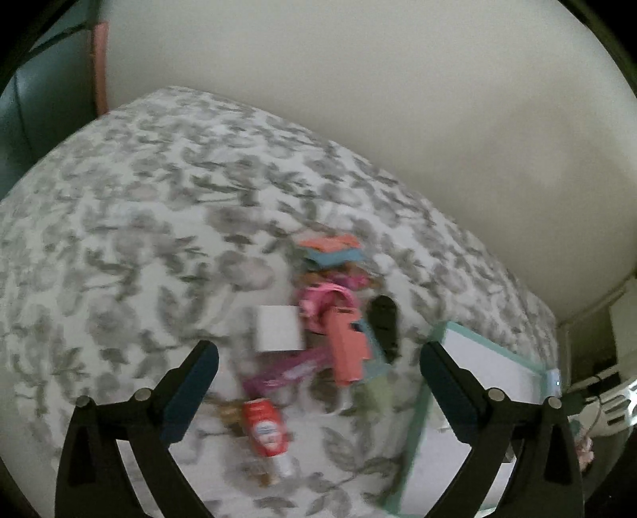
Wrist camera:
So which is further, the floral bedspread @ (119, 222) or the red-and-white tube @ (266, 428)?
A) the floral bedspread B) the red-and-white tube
A
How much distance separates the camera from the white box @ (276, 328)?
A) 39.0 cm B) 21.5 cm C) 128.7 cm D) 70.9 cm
B
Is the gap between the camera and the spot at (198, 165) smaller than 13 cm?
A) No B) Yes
A
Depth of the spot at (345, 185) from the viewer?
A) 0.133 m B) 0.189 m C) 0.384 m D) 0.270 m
C
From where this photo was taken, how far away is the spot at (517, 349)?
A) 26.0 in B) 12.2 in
B
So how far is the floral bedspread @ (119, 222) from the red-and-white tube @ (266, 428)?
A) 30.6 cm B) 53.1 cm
A
